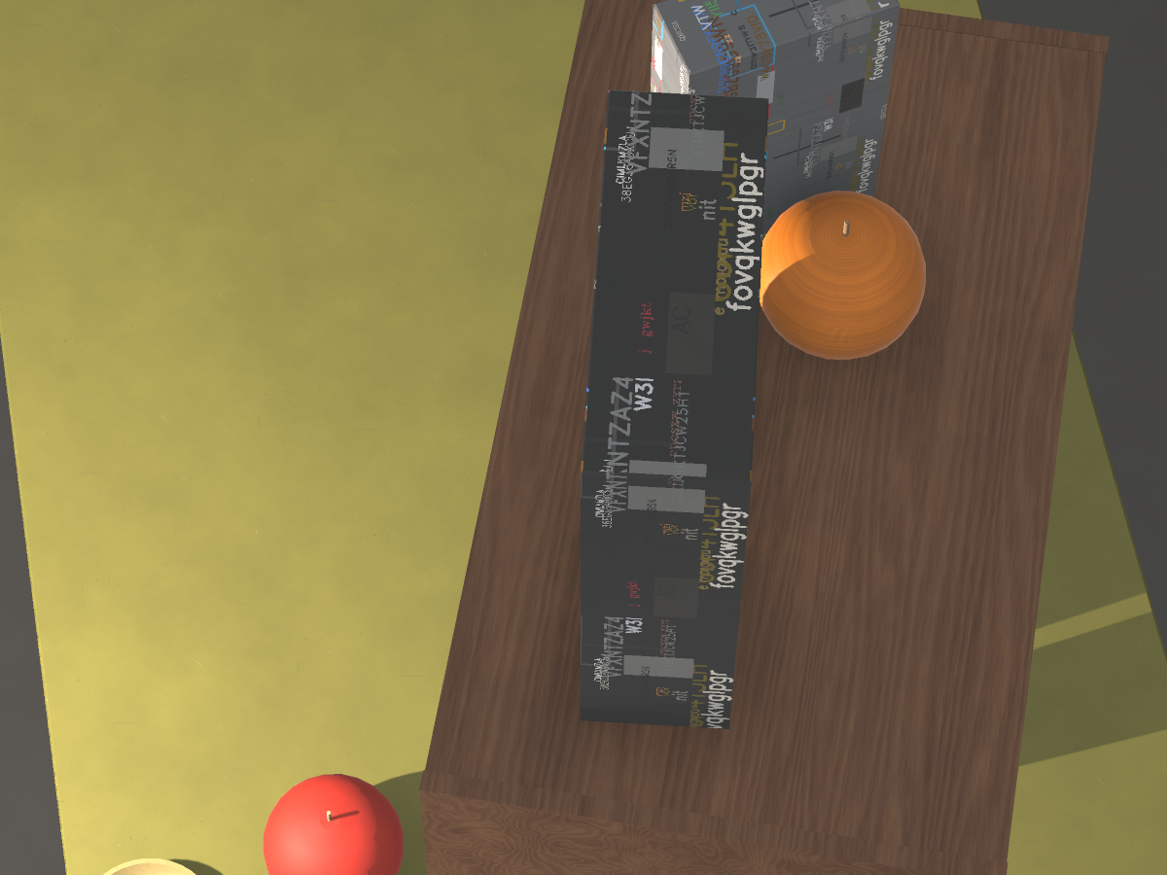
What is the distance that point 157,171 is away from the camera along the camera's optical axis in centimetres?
242.0

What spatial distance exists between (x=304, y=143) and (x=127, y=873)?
1.765ft

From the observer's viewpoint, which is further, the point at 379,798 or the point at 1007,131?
the point at 379,798

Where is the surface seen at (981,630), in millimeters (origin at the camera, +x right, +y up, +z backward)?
(170, -82, -1538)

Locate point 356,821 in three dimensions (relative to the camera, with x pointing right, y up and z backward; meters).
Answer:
(-0.133, -0.225, -2.115)

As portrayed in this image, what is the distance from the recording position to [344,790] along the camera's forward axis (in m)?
2.13

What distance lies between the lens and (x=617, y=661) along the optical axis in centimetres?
146.3

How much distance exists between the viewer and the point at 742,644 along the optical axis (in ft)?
5.04

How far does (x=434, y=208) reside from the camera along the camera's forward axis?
2406 mm

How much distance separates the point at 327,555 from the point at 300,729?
0.396 feet

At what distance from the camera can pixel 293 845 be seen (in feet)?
6.93

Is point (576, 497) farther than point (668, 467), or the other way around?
point (576, 497)

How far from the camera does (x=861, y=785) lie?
1.50 m

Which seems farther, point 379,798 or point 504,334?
point 504,334

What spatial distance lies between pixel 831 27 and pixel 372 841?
2.575 ft

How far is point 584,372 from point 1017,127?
0.24m

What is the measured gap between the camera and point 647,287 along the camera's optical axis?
136.0 cm
